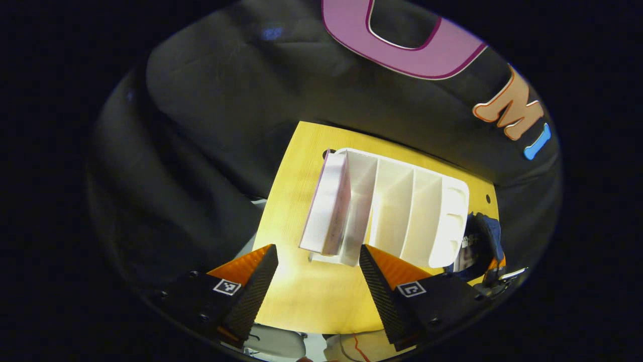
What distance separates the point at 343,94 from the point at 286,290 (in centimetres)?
60.5

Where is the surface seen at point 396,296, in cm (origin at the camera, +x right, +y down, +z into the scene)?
(4.2, 7.1, 6.1)

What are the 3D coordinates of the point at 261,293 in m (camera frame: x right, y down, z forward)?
(-0.043, 0.090, 0.085)

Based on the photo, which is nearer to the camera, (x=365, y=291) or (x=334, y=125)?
(x=365, y=291)

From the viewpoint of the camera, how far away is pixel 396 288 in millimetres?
66

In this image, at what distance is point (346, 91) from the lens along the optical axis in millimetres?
357

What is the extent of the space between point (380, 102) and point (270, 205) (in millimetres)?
435

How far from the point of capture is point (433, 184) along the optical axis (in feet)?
1.07

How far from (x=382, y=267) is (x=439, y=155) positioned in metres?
0.62

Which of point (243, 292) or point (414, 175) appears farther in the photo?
point (414, 175)

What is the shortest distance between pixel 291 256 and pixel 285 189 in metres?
0.20

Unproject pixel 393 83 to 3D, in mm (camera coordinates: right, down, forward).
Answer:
(170, -272, 284)

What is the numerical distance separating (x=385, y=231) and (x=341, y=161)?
264mm

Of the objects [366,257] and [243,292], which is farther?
[366,257]

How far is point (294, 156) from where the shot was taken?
49.0 centimetres

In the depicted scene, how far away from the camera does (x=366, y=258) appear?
0.397ft

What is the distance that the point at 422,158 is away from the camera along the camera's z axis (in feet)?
1.79

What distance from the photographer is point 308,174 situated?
46.8 centimetres

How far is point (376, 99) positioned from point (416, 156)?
32.0 centimetres

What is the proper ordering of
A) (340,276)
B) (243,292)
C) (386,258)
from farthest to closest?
(340,276) > (386,258) > (243,292)

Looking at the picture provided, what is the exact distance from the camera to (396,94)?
31.6 cm

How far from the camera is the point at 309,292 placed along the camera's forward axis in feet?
1.06

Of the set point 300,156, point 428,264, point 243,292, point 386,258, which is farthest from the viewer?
point 300,156
